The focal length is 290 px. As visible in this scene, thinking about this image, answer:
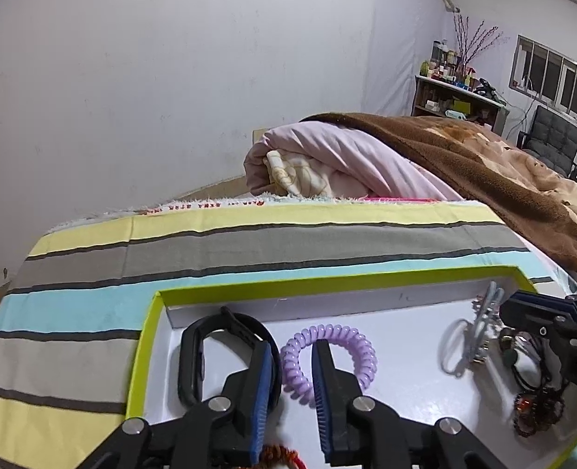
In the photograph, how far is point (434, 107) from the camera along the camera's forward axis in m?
1.907

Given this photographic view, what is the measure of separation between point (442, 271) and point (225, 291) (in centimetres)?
14.6

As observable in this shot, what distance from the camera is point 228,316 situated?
15.3cm

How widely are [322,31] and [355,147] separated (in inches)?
44.40

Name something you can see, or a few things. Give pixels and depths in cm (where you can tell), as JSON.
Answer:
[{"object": "lilac spiral coil hair tie", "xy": [365, 354]}, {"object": "black plastic watch band", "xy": [220, 351]}, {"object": "striped bedsheet", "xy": [155, 244], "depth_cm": 23.1}]

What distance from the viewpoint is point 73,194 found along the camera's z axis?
32.89 inches

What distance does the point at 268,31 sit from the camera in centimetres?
101.9

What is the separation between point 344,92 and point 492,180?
4.063ft

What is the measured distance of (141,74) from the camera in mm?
807

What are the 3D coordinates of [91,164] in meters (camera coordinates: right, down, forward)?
(-0.712, -0.284, 0.841)

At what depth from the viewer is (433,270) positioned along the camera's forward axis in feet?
0.580

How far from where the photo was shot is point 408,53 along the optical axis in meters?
1.662

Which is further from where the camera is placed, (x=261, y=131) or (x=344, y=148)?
(x=261, y=131)

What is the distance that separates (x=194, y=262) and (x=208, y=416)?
0.529ft

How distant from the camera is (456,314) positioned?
182 millimetres

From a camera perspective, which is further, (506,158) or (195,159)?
(195,159)

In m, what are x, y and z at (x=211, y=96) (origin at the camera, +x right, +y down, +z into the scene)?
(-0.306, -0.570, 1.041)

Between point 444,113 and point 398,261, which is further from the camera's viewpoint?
point 444,113
